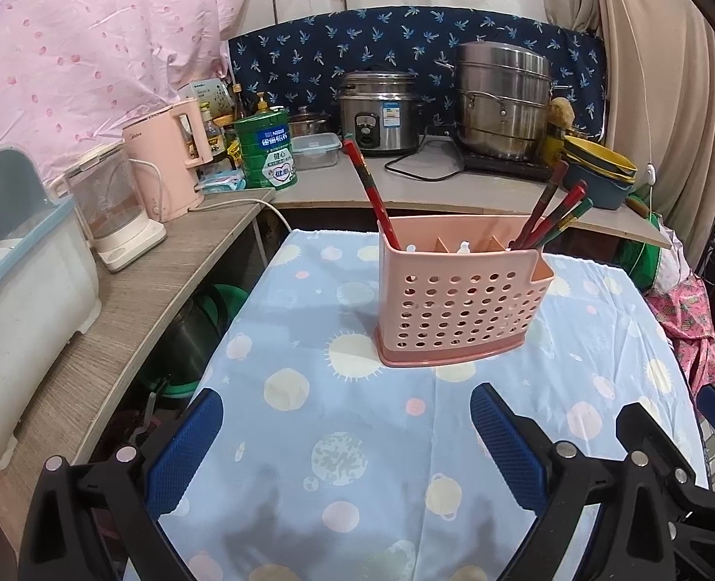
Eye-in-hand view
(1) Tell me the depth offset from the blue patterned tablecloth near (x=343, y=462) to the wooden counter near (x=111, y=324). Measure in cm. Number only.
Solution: 8.2
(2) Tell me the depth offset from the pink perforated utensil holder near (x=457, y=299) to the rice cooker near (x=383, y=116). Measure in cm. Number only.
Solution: 48.0
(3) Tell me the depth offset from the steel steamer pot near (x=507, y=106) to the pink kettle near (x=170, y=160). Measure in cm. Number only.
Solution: -8.3
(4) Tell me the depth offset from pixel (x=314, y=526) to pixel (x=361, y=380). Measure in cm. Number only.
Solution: 11.1
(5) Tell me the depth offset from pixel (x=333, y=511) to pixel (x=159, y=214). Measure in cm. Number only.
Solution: 33.3
